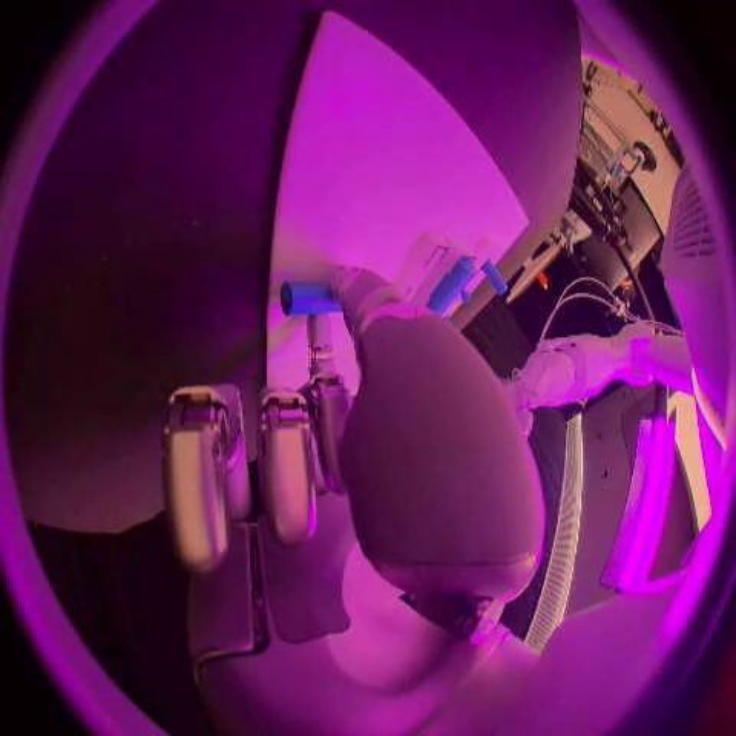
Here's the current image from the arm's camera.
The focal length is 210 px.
Q: Of the spot at pixel <347, 203> and the spot at pixel <427, 290>, which is a longer way from the camera?
A: The spot at pixel <427, 290>
Q: In this picture, how far from the camera is the spot at pixel <371, 187>? A rough figure will do. Write numbers in words.
A: Three inches
Q: Find the depth of the spot at pixel <407, 252>. A rough figure will do. Write numbers in words.
A: Six inches
Q: Estimate the distance that separates the spot at pixel <374, 216> and the spot at pixel <427, 290>. A rough figure will do. Write numbers in words.
A: Four inches
